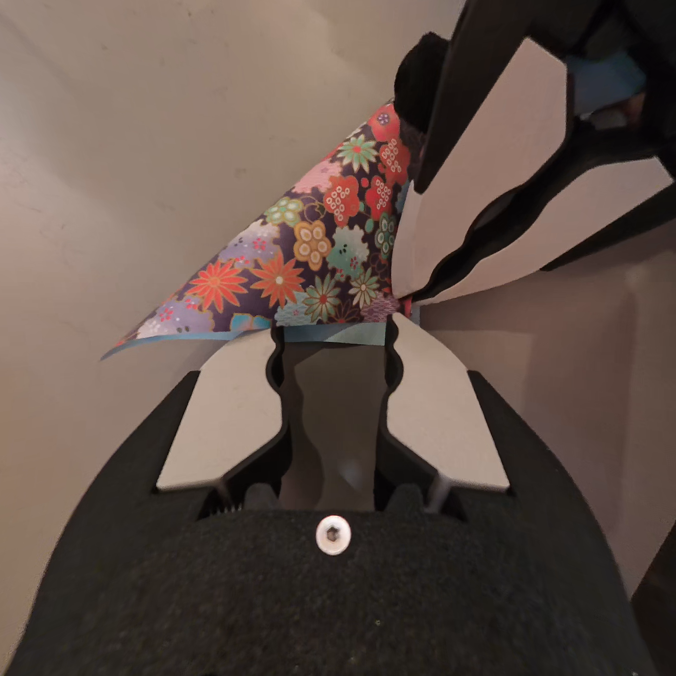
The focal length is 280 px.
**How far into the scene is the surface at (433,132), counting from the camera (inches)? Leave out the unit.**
3

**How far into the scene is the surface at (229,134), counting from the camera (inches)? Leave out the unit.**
7

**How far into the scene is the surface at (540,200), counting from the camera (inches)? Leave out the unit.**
4

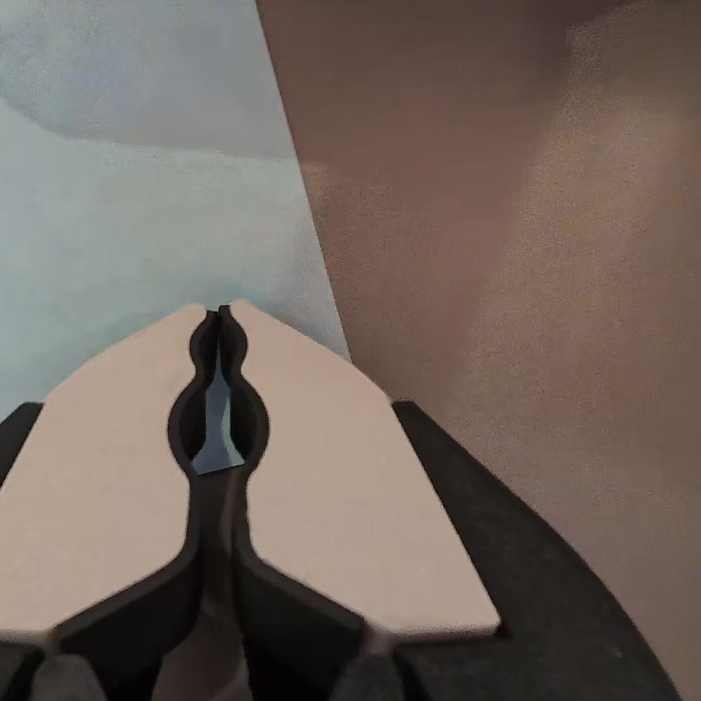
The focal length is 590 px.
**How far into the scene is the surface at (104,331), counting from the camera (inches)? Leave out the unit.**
5

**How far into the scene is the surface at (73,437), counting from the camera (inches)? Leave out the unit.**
3

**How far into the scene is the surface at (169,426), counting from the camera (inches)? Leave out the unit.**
3

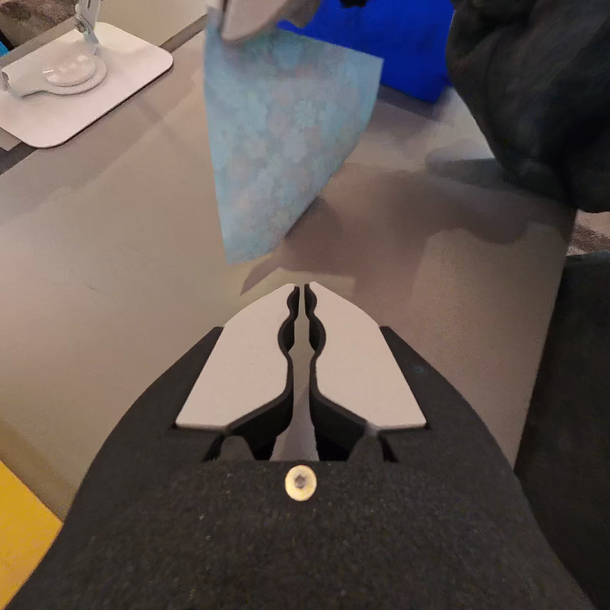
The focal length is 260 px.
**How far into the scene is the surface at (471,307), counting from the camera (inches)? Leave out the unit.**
10

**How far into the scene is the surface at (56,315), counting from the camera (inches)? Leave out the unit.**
9

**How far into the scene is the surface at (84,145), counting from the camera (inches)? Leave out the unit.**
12

